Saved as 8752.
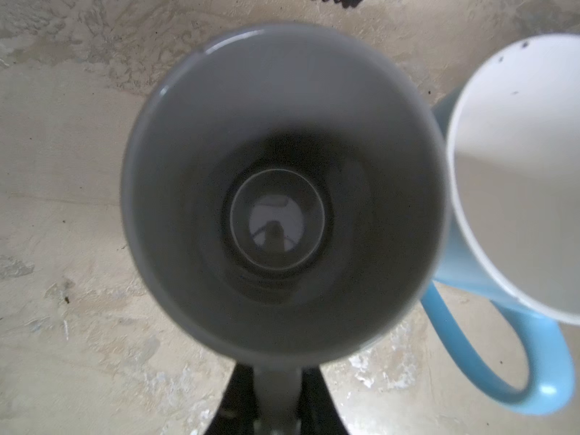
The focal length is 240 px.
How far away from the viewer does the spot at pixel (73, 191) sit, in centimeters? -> 16.3 cm
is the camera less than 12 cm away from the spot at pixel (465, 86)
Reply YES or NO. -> YES
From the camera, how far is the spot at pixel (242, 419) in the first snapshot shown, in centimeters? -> 6.6 cm
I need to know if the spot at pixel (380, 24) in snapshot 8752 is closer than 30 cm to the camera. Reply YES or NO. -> YES
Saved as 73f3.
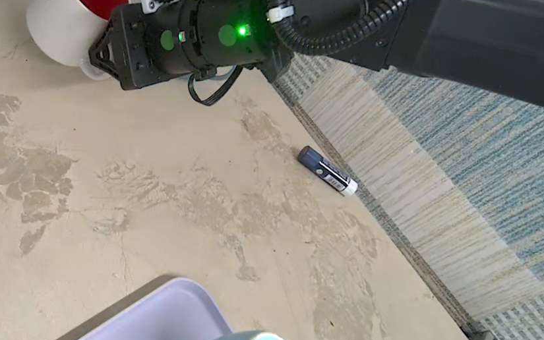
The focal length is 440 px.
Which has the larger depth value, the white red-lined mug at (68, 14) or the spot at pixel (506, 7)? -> The white red-lined mug at (68, 14)
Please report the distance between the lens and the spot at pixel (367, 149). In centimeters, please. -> 81.5 cm
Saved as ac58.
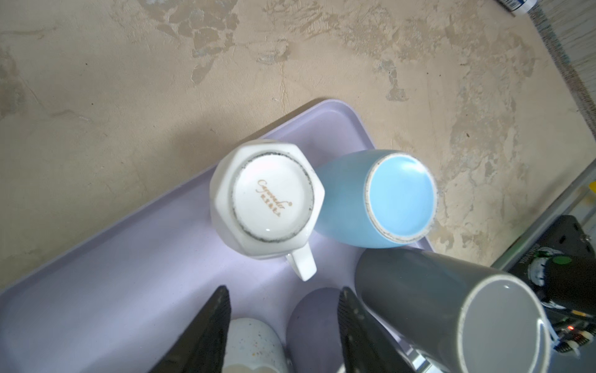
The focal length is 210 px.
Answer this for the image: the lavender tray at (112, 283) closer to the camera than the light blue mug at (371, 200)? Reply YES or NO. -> NO
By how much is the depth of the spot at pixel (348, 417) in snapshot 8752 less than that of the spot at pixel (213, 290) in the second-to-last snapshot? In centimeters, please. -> 29.8 cm
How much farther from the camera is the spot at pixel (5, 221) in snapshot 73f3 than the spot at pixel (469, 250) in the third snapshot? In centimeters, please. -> 7.0 cm
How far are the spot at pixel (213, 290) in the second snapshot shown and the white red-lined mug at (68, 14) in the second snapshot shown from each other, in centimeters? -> 29.9 cm
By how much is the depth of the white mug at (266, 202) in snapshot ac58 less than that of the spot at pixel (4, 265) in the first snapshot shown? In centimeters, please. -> 4.1 cm
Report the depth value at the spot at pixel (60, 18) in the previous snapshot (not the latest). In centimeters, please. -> 39.3 cm
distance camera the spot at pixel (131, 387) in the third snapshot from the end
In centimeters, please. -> 15.7 cm
